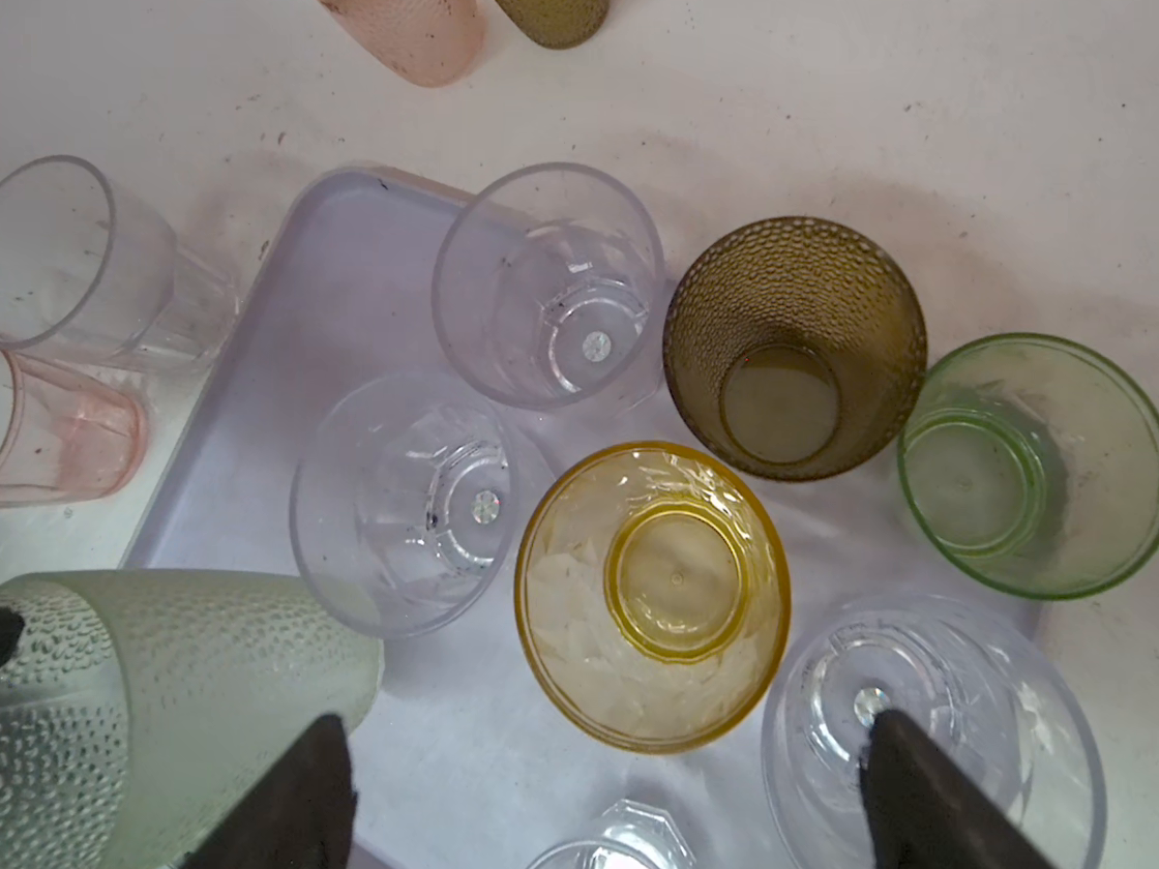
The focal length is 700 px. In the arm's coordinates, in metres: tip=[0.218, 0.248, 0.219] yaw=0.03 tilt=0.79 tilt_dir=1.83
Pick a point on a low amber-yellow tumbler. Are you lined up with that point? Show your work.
Low amber-yellow tumbler: at (654, 596)
Spot straight below the gripper: (703, 636)
Offset right in the image ≈ -0.020 m
Offset up in the image ≈ 0.015 m
Image right, in the arm's axes = (cos(yaw), sin(yaw)) = (cos(0.03), sin(0.03)) = (1.000, 0.030)
Image up, in the arm's axes = (-sin(yaw), cos(yaw)) = (-0.030, 1.000)
Move = offset right × image right + offset up × image up = -0.020 × (1.000, 0.030) + 0.015 × (-0.030, 1.000) = (-0.020, 0.014) m
Goal = tip + move = (0.218, 0.248) + (-0.020, 0.014) = (0.198, 0.262) m
Length of the move = √((-0.020)² + 0.014²) = 0.024 m
Lined up (within 0.02 m)? 0.024 ≥ 0.02, so no
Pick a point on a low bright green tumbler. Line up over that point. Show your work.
Low bright green tumbler: at (1037, 467)
Spot straight below the gripper: (703, 636)
Offset right in the image ≈ 0.130 m
Offset up in the image ≈ 0.058 m
Image right, in the arm's axes = (cos(yaw), sin(yaw)) = (cos(0.03), sin(0.03)) = (1.000, 0.030)
Image up, in the arm's axes = (-sin(yaw), cos(yaw)) = (-0.030, 1.000)
Move = offset right × image right + offset up × image up = 0.130 × (1.000, 0.030) + 0.058 × (-0.030, 1.000) = (0.128, 0.062) m
Goal = tip + move = (0.218, 0.248) + (0.128, 0.062) = (0.346, 0.310) m
Length of the move = √(0.128² + 0.062²) = 0.142 m
Lined up before moving (within 0.02 m)? 0.142 ≥ 0.02, so no
